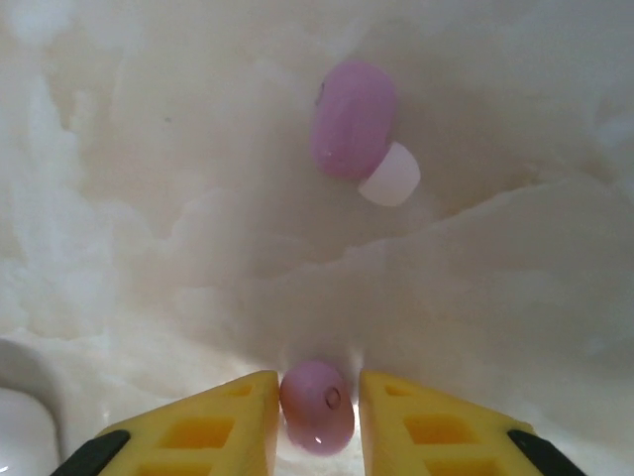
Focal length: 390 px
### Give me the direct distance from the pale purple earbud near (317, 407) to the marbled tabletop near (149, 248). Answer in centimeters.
5.8

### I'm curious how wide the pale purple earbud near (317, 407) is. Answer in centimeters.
1.6

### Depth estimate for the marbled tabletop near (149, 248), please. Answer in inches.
4.0

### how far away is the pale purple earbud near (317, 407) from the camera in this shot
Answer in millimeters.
87

